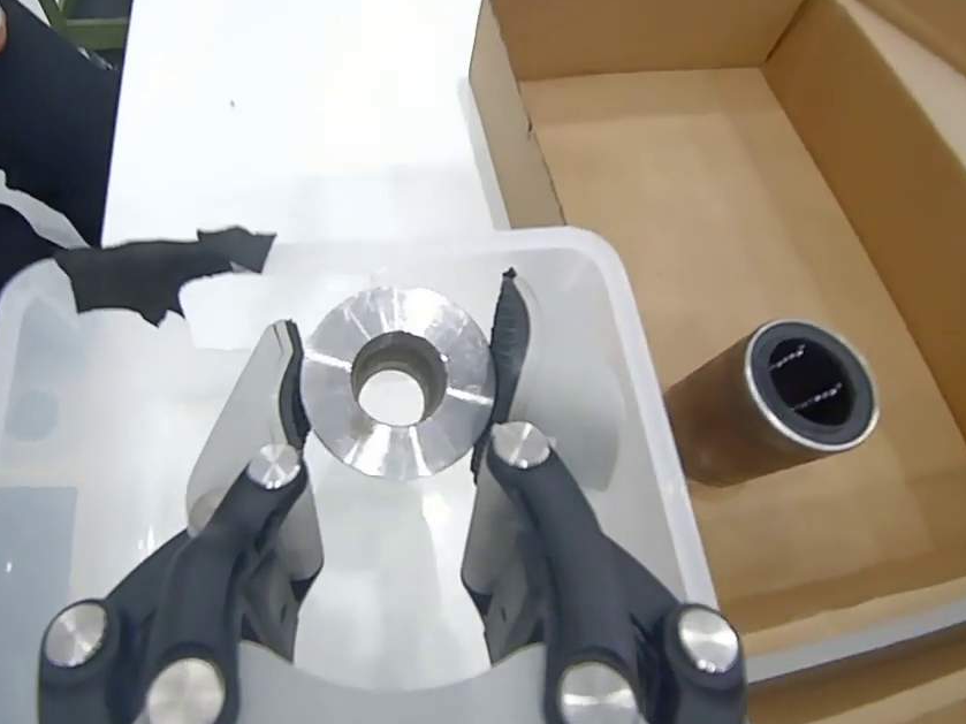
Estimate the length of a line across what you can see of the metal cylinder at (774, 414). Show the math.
Physical span ≈ 4.9 cm
Edges: (750, 334), (790, 465)
Span in the image = √((790 − 750)² + (465 − 334)²) = 137 px
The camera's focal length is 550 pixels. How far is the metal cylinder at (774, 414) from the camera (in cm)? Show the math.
Depth = focal length × physical span / span in the image = 550 × 4.9 / 137 = 19.7 cm
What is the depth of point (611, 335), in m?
0.175
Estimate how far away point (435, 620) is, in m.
0.218
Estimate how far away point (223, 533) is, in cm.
7.7
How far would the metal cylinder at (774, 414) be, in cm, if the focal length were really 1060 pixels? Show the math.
Depth = focal length × physical span / span in the image = 1060 × 4.9 / 137 = 37.9 cm
